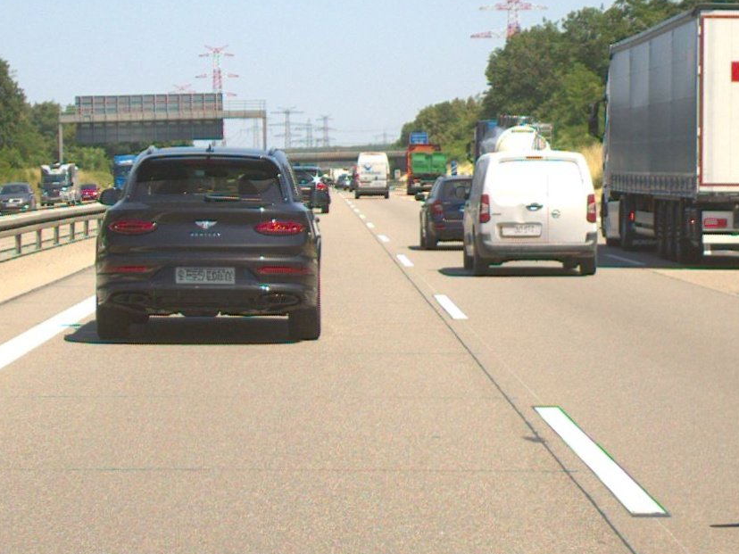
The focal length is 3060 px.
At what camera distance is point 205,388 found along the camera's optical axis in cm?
2116

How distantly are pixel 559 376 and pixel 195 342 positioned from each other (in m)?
5.10

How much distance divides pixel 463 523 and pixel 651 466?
2.78m

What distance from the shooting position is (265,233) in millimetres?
24574

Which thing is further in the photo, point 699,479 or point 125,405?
point 125,405

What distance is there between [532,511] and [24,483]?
260 centimetres

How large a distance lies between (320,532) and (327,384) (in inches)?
349

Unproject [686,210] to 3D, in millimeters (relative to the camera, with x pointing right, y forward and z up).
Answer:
(5748, 55587, 1207)

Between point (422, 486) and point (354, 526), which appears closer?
point (354, 526)

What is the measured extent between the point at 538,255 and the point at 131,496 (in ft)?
93.8

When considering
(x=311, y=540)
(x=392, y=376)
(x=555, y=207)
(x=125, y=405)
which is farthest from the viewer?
(x=555, y=207)

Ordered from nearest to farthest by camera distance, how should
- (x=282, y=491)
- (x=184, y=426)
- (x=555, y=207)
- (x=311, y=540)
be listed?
(x=311, y=540) → (x=282, y=491) → (x=184, y=426) → (x=555, y=207)

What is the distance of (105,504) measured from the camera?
13911 mm

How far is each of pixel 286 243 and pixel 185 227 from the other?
827 millimetres

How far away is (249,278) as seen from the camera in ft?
79.7

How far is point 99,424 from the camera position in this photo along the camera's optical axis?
1827 cm

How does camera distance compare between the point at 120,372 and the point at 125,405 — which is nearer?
the point at 125,405

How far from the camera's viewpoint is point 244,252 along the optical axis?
80.1 ft

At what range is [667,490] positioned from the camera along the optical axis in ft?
48.6

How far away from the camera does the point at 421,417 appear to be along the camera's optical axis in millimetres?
19008

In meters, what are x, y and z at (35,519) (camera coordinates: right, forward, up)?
(-1.45, 13.29, -1.05)

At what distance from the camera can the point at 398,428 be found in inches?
711

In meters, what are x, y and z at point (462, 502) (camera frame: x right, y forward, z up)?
(0.43, 14.12, -1.03)
